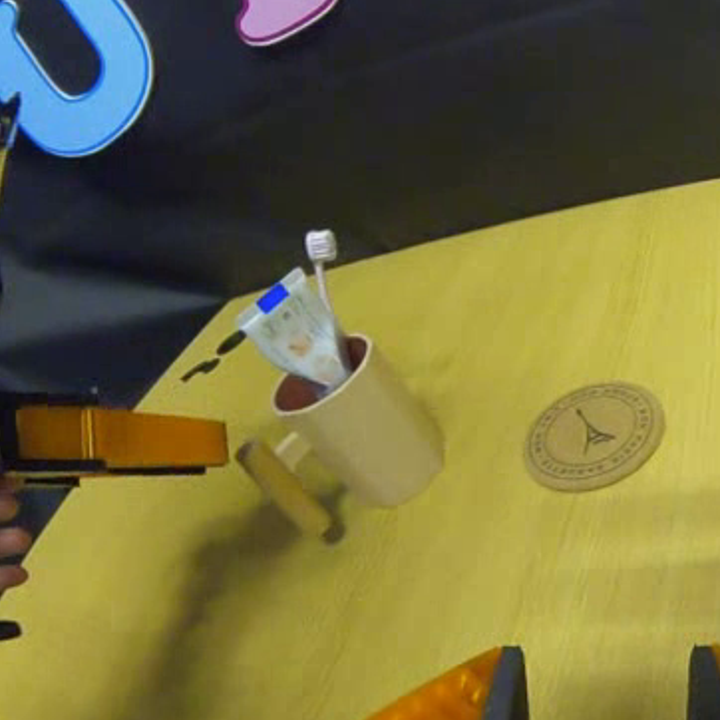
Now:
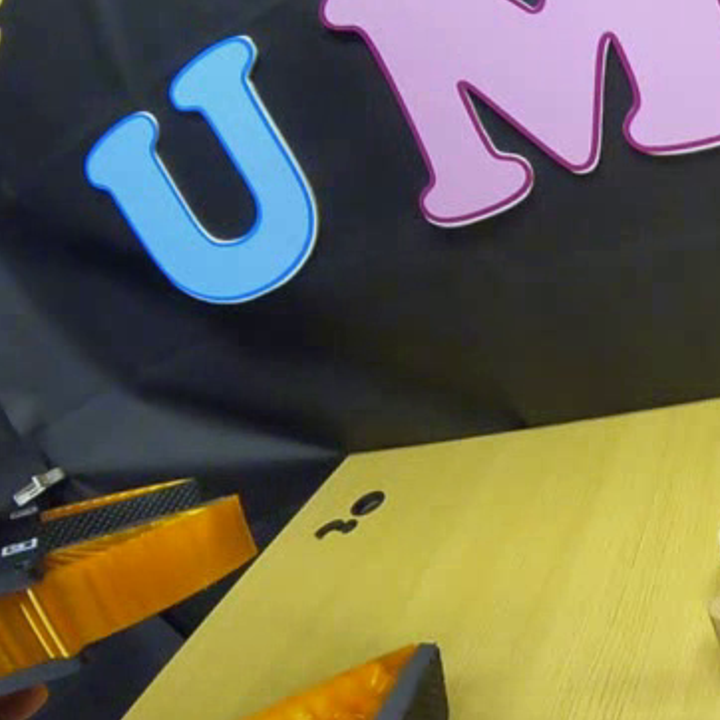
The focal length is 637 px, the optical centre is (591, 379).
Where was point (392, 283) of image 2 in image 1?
[225, 109]
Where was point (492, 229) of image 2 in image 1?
[306, 43]
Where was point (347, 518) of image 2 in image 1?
[212, 358]
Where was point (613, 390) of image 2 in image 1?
[460, 208]
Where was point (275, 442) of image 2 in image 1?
[160, 294]
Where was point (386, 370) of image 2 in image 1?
[242, 208]
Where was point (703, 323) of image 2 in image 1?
[536, 127]
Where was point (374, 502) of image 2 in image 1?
[242, 344]
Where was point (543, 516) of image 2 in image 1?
[377, 337]
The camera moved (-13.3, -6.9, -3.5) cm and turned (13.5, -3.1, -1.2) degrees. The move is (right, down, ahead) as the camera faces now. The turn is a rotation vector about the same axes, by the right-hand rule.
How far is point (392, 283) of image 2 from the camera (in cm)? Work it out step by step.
Same point in image 1: (225, 109)
Lens distortion: too large to triangulate
Depth by eye ≈ 66.6 cm
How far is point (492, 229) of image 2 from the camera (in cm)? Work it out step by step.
Same point in image 1: (306, 43)
Lens distortion: too large to triangulate
Depth by eye ≈ 60.5 cm
